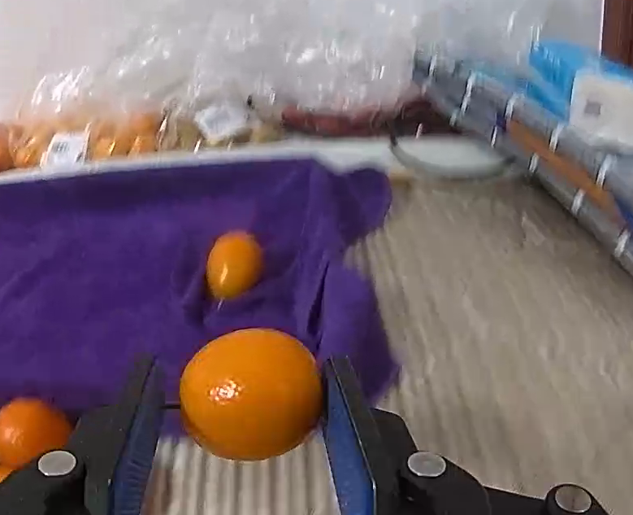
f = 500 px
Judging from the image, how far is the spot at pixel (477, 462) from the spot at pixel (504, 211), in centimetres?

21.3 cm

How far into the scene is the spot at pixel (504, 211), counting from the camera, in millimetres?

365 mm

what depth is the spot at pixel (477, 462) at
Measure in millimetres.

208 mm

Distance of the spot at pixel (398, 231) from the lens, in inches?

13.7 in

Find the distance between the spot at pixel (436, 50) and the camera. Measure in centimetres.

42.4 cm

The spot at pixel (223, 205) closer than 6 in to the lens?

No

